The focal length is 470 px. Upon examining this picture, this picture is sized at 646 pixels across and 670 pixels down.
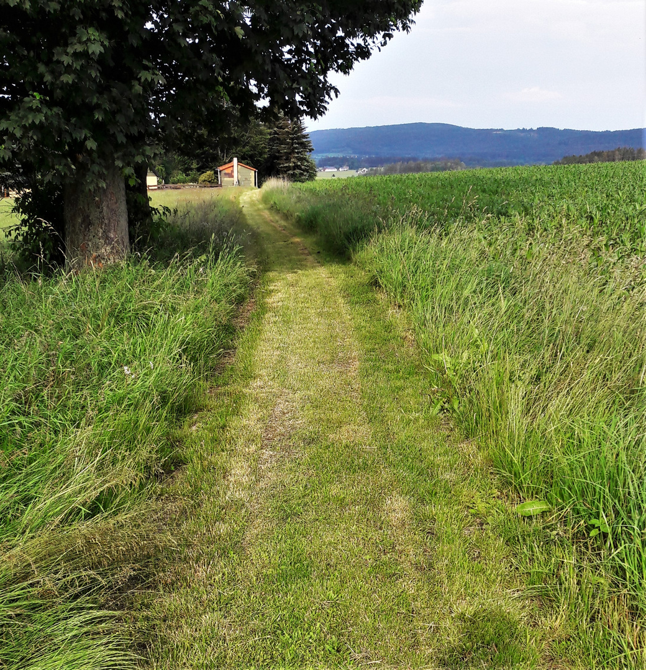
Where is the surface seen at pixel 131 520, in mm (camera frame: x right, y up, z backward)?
(-1218, -1186, -3023)

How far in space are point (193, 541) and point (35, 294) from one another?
3756 mm

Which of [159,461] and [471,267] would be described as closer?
[159,461]

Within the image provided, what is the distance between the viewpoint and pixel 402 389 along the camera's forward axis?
505 cm

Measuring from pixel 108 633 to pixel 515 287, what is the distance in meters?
5.08

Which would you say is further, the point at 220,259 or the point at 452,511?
the point at 220,259

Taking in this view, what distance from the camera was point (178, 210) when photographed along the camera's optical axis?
14.5 meters

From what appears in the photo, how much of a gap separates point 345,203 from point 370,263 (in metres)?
6.25

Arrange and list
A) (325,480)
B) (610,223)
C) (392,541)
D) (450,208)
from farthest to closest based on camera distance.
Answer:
(450,208), (610,223), (325,480), (392,541)

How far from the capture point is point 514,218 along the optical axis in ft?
27.3

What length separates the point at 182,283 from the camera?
6738 mm

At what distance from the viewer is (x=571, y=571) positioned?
260cm

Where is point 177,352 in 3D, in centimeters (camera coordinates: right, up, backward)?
(-147, -17, -479)

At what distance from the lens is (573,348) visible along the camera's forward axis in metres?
4.28

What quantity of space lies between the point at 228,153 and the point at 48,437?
251 ft

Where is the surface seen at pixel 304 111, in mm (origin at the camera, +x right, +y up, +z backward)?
(-365, 4316, -9141)

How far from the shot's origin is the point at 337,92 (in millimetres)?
8953

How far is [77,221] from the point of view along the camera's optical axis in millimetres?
7000

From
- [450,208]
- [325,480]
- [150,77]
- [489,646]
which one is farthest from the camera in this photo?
[450,208]

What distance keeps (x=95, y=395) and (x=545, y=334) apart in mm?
3951

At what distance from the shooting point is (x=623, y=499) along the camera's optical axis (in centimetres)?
261

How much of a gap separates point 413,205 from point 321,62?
3.58 meters

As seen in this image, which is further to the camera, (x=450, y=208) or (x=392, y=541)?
(x=450, y=208)
